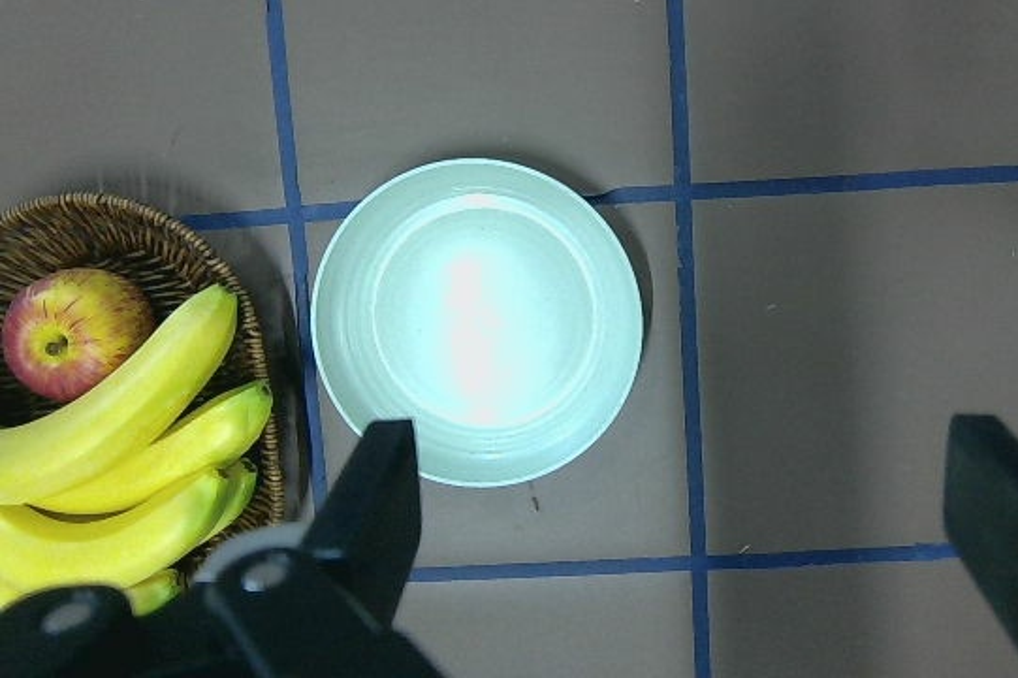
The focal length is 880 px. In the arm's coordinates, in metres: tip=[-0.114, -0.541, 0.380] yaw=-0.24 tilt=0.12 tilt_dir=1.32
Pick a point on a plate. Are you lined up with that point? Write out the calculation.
Plate: pixel (478, 315)
Going straight down, the gripper lands at: (651, 229)
Offset right in the image ≈ -0.107 m
Offset up in the image ≈ -0.051 m
Image right, in the arm's axes = (cos(yaw), sin(yaw)) = (cos(-0.24), sin(-0.24)) = (0.971, -0.238)
Image up, in the arm's axes = (-sin(yaw), cos(yaw)) = (0.238, 0.971)
Move = offset right × image right + offset up × image up = -0.107 × (0.971, -0.238) + (-0.051) × (0.238, 0.971) = (-0.116, -0.024) m
New position = tip + move = (-0.114, -0.541) + (-0.116, -0.024) = (-0.230, -0.565) m
Length of the move = √((-0.116)² + (-0.024)²) = 0.118 m
Lined up (within 0.02 m)? 0.118 ≥ 0.02, so no
